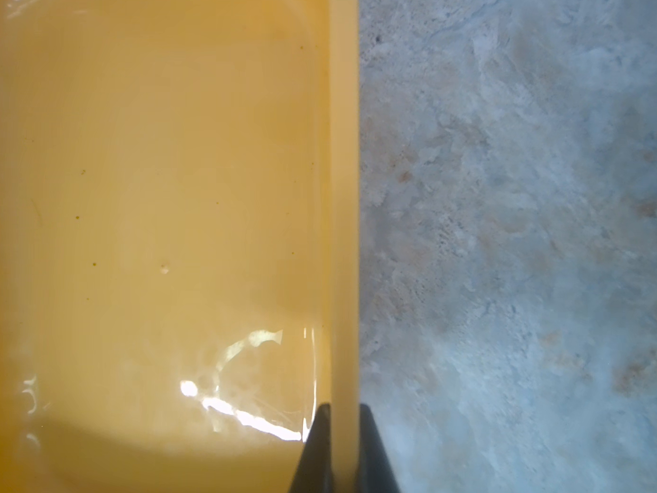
Input: Looking at this photo, what's the depth of the yellow tub at pixel <159, 202>? Roughly is fine.
Output: 13 cm
Input: depth from camera for the spot at pixel <646, 439>
Roughly is fine.
Output: 12 cm
Input: Tell me the distance from the camera to the spot at pixel <558, 267>. Roughly is fine.
Output: 12 cm
Input: Let me know the depth of the spot at pixel <287, 294>. Roughly is fine.
Output: 13 cm
Input: what depth is the spot at pixel <609, 322> at
Roughly is fine.
Output: 12 cm
Input: In this photo, does the spot at pixel <133, 191> lie less than 20 cm from the point the shot was taken from?
Output: yes
